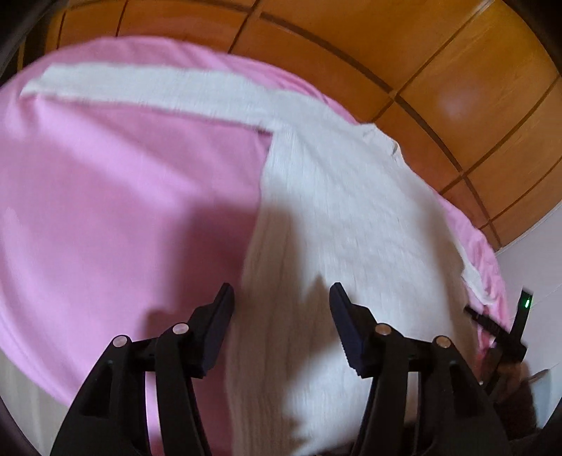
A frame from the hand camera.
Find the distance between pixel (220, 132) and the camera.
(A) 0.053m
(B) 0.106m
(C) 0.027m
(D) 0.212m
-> (D) 0.212m
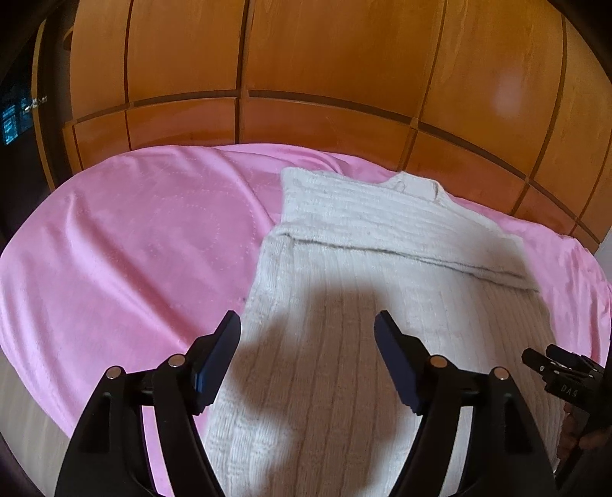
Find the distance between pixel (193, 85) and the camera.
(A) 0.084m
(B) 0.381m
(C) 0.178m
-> (B) 0.381m
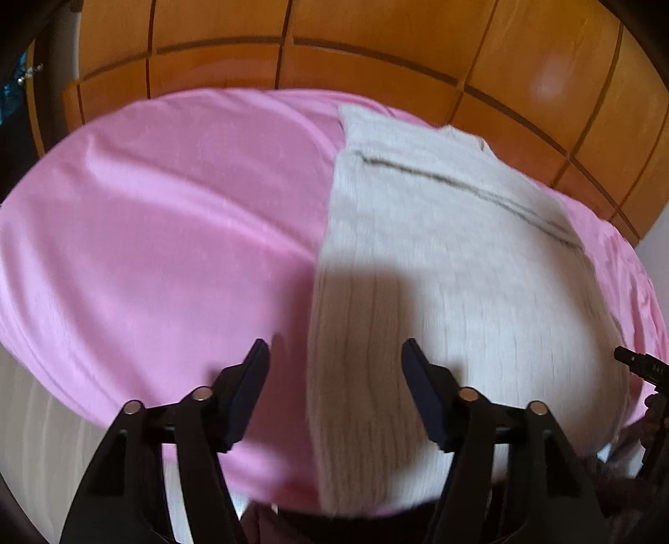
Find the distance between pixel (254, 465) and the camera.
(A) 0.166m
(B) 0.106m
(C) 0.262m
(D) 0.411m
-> (B) 0.106m
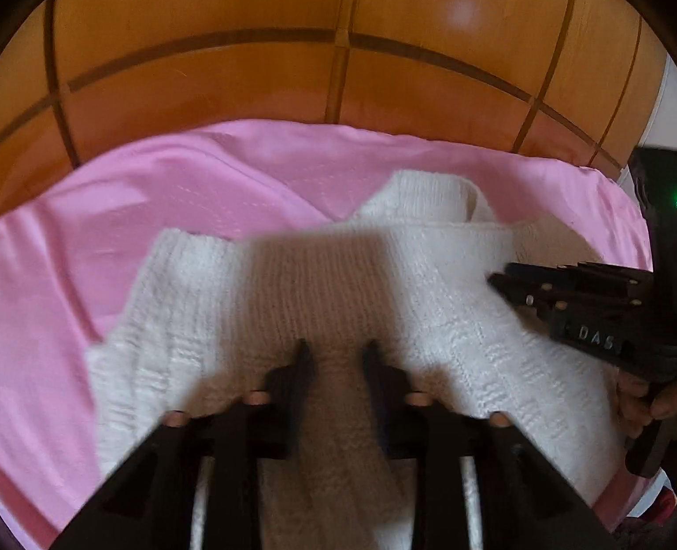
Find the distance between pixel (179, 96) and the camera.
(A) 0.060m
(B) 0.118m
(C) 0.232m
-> (C) 0.232m
